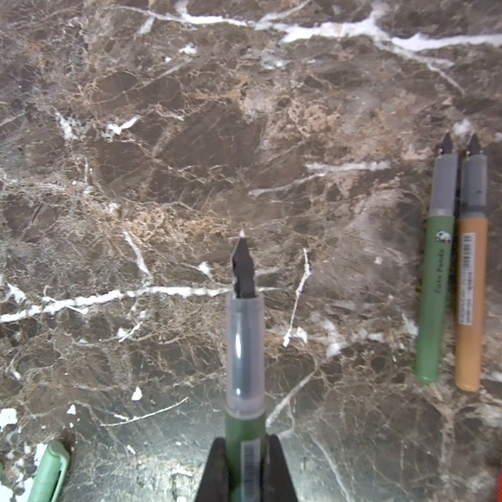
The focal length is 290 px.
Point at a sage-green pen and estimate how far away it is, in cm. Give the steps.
Pixel: (443, 188)
Edges: (423, 381), (449, 133)
Span in the image = sqrt((449 - 423)^2 + (381 - 133)^2) = 249 px
Real span: about 12.3 cm
Distance = focal length * real span / span in the image = 290 * 12.3 / 249 = 14.3 cm
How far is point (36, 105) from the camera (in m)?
0.236
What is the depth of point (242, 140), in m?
0.192
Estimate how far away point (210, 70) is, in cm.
20.2
